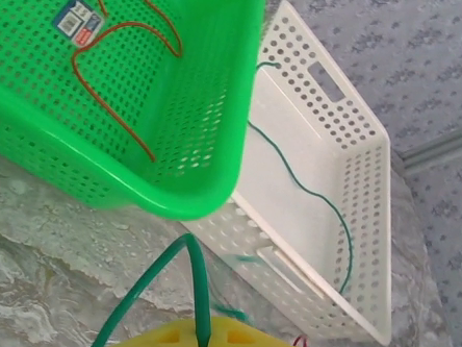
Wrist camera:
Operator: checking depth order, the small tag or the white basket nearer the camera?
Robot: The small tag.
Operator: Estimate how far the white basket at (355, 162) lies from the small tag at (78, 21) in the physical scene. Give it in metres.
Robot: Approximately 0.428m.
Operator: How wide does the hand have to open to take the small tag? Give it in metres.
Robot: Approximately 0.035m.
